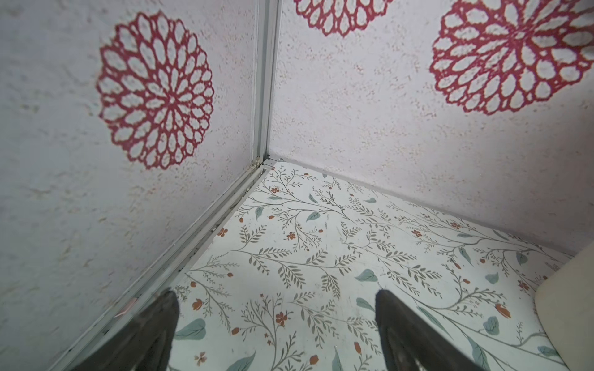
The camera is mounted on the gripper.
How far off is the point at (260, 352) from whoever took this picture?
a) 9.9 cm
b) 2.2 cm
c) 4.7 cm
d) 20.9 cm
d)
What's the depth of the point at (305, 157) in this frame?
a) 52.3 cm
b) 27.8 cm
a)
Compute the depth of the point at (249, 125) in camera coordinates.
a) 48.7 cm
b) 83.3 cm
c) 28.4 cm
a)
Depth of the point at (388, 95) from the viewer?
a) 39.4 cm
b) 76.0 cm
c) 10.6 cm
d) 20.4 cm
a)
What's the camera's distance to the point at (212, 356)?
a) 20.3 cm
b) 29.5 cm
a)
